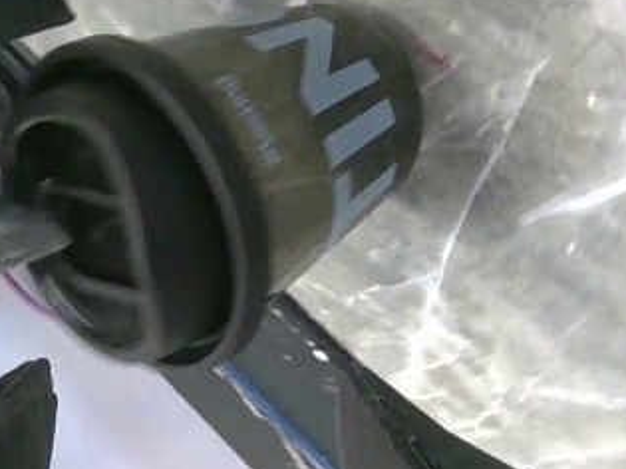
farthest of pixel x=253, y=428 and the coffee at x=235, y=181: Pixel x=253, y=428
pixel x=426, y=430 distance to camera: 4.3 inches
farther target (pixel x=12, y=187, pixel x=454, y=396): Pixel x=454, y=396
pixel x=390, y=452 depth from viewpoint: 4.0 inches
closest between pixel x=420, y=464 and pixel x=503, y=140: Pixel x=420, y=464
